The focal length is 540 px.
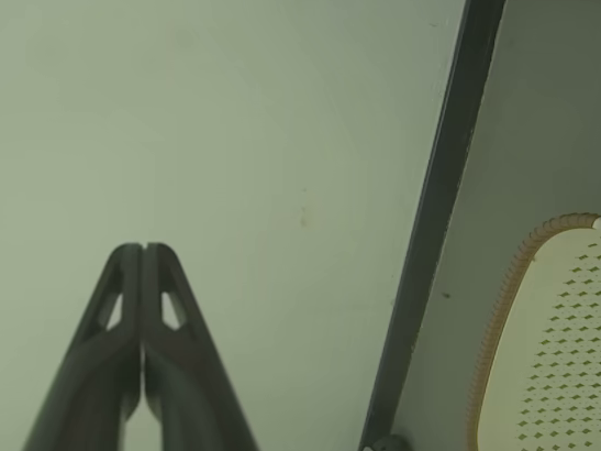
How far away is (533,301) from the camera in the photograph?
0.512 meters

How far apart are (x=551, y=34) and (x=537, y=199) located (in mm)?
173

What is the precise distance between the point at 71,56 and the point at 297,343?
1.720ft

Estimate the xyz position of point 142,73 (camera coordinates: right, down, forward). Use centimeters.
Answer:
(-17.1, -16.8, 58.0)

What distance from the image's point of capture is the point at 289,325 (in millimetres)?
824

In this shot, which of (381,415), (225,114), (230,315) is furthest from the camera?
(381,415)

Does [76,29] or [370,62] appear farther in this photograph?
[370,62]

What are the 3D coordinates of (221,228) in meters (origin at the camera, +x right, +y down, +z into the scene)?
(-0.102, 0.003, 0.707)

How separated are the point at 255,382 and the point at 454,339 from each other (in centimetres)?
29.3

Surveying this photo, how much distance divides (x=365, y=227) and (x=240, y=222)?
17.8cm

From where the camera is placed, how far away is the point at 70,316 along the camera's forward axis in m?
0.659

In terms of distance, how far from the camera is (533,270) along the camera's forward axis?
0.491 metres

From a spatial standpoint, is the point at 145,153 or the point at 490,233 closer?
the point at 145,153

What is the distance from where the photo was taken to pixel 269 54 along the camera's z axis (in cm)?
62.3

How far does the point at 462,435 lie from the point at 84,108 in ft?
2.195

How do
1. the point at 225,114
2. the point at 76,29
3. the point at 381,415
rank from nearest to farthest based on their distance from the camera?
the point at 76,29 < the point at 225,114 < the point at 381,415

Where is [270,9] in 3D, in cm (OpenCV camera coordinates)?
(-3.3, -23.2, 60.2)

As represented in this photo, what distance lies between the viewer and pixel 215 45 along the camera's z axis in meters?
0.597

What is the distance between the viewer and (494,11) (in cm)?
69.0

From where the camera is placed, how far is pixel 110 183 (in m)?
0.624

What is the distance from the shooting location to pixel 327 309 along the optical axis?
835mm

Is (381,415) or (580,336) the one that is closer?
(580,336)

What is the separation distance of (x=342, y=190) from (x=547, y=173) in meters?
0.223
